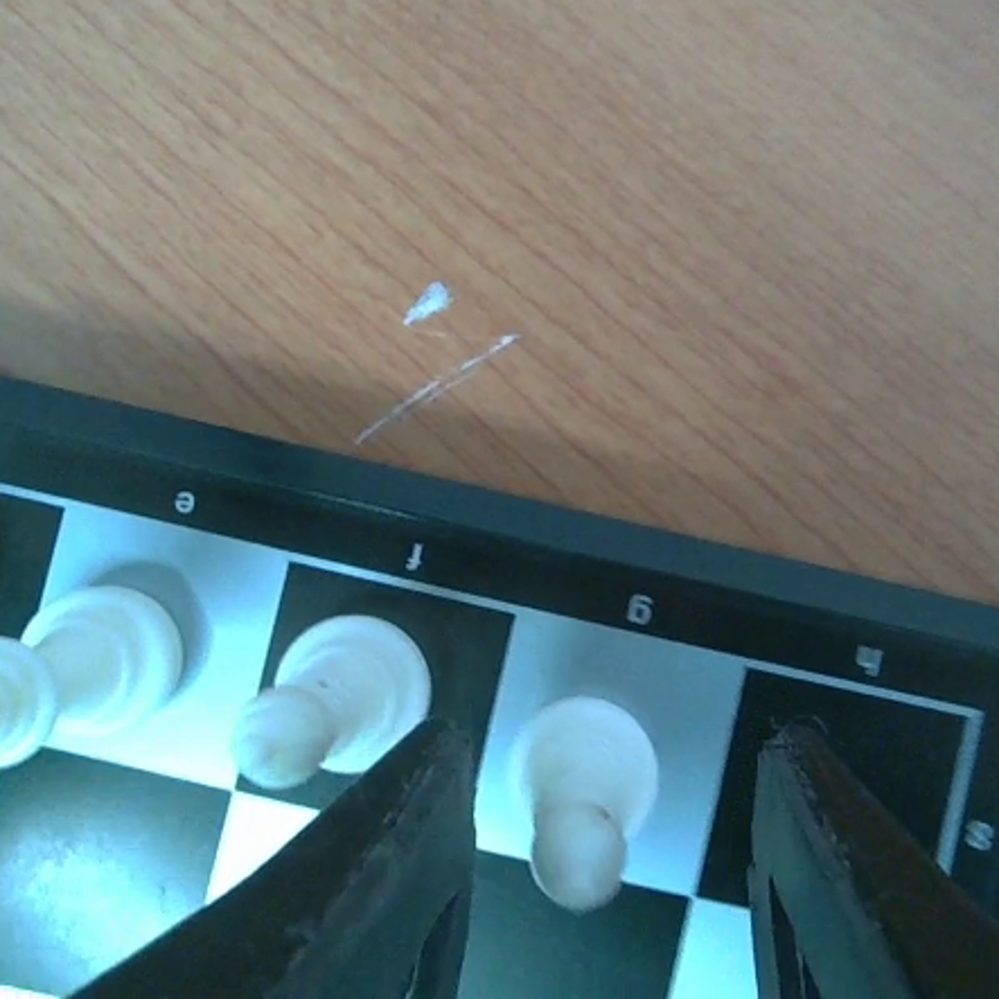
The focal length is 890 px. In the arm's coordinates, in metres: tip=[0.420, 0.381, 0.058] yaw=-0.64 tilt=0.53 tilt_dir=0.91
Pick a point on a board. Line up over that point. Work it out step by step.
Board: at (752, 609)
Spot straight below the gripper: (623, 752)
Error right in the image ≈ 0.017 m
Error up in the image ≈ 0.016 m
Image right, in the arm's axes = (cos(yaw), sin(yaw)) = (cos(-0.64), sin(-0.64)) = (0.802, -0.597)
Image up, in the arm's axes = (-sin(yaw), cos(yaw)) = (0.597, 0.802)
Move = error right × image right + error up × image up = 0.017 × (0.802, -0.597) + 0.016 × (0.597, 0.802) = (0.023, 0.003) m
Target = tip + move = (0.420, 0.381) + (0.023, 0.003) = (0.443, 0.384) m
Length of the move = √(0.023² + 0.003²) = 0.023 m
Lined up before moving (within 0.02 m)? 0.023 ≥ 0.02, so no
